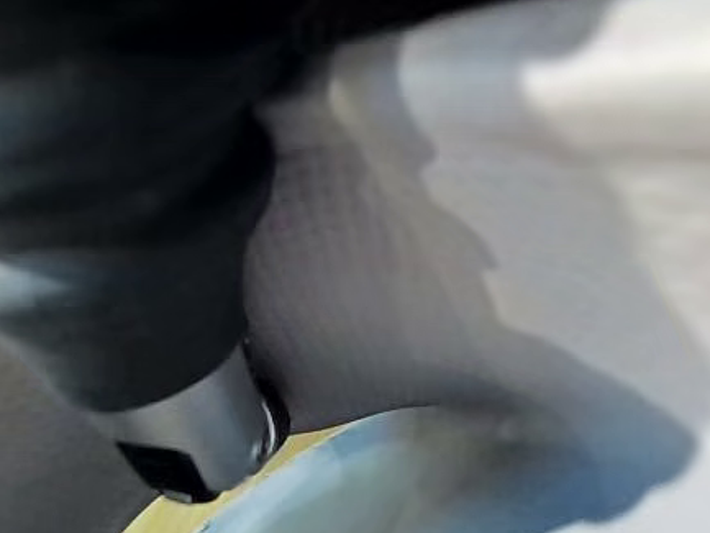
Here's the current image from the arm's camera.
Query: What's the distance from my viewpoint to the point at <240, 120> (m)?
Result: Close to 0.05 m.
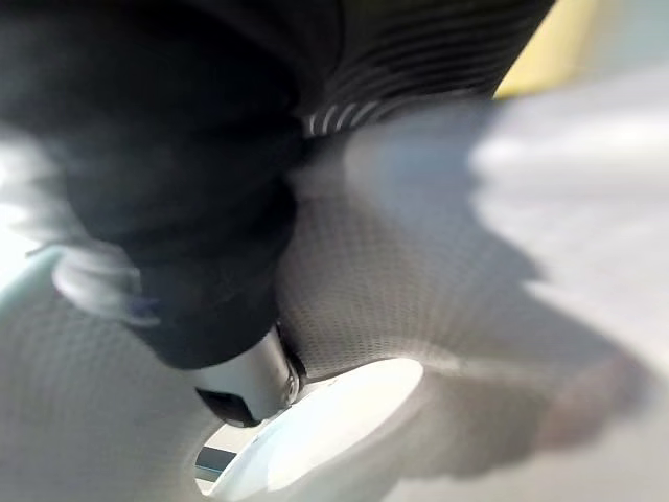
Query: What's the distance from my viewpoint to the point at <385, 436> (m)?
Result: Close to 0.09 m.
